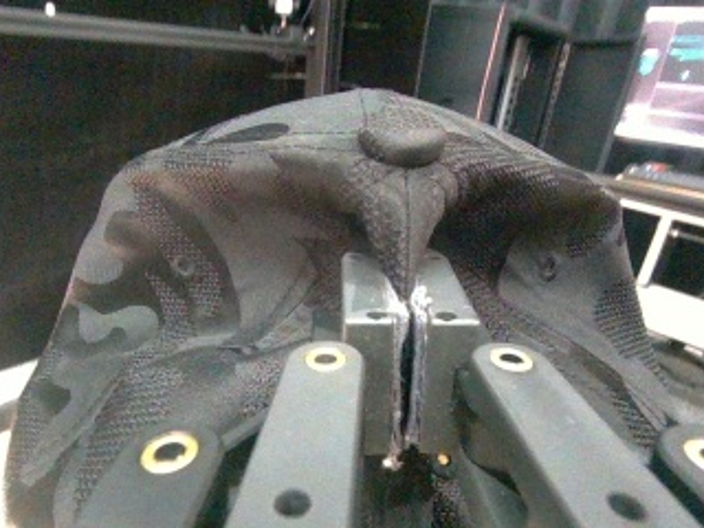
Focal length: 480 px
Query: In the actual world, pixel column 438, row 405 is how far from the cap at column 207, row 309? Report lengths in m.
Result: 0.064
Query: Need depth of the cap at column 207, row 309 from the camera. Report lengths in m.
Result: 0.120
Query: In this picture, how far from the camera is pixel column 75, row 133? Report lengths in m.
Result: 1.128
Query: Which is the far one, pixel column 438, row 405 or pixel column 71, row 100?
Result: pixel column 71, row 100
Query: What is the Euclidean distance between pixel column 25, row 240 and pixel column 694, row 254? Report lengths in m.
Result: 2.060
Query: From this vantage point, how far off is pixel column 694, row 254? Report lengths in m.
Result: 1.678
